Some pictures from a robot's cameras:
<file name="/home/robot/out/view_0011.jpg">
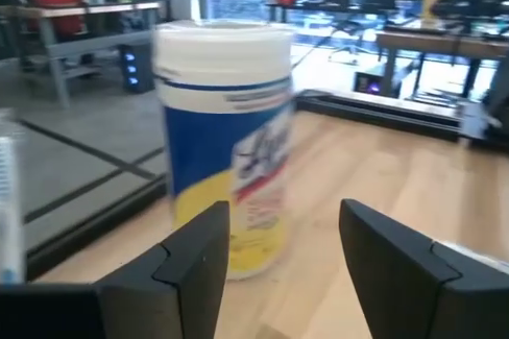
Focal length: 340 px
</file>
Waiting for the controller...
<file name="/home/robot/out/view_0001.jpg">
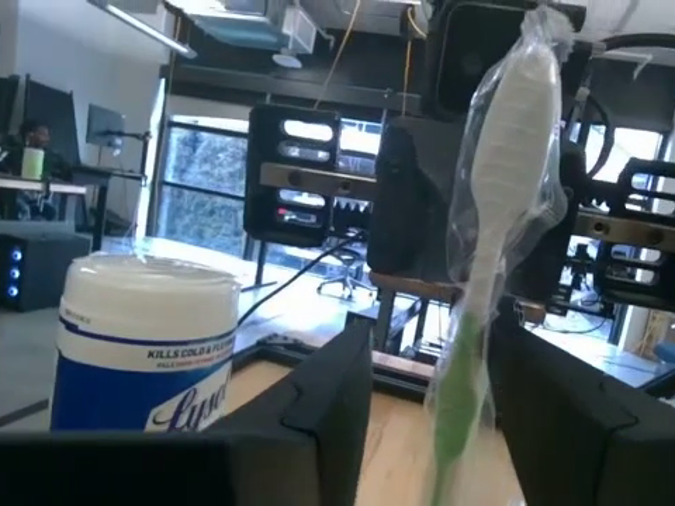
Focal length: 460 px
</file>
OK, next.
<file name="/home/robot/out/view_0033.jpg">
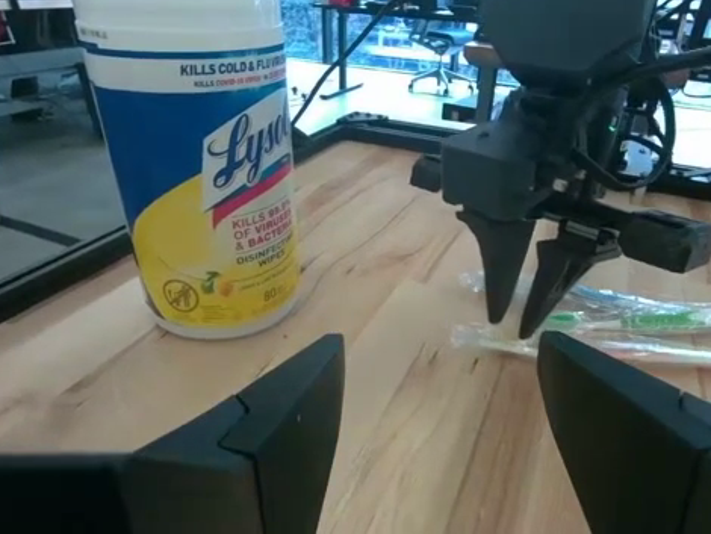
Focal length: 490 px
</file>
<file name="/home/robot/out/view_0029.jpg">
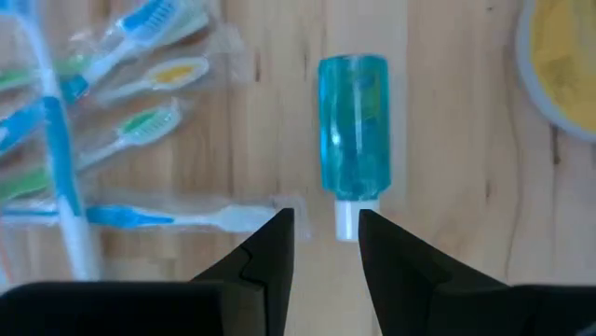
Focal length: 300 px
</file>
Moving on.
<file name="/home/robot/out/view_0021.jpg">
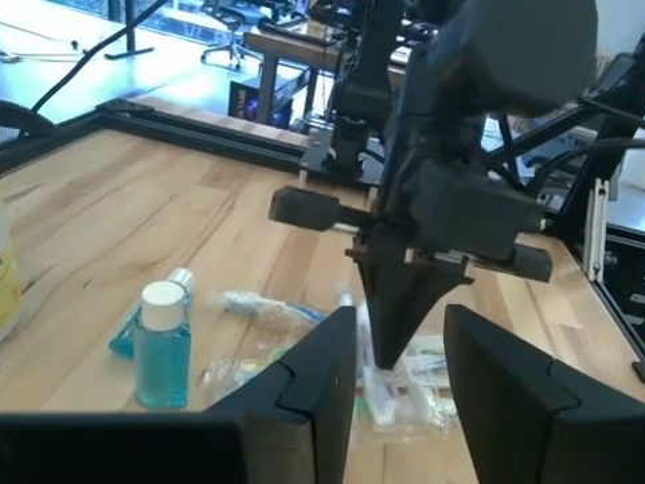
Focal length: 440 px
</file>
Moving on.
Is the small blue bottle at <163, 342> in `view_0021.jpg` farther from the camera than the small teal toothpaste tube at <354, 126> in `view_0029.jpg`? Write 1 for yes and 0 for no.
1

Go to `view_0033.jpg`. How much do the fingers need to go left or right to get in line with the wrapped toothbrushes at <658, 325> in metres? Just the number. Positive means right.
0.180

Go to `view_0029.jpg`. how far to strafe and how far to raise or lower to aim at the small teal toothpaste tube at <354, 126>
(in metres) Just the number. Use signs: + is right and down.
0.016, -0.024

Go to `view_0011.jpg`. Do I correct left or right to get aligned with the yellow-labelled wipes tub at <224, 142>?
left

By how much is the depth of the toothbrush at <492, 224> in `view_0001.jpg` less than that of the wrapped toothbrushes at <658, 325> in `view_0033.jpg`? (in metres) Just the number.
0.263

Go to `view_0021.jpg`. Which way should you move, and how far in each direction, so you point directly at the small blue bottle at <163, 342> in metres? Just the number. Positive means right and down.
-0.131, 0.086

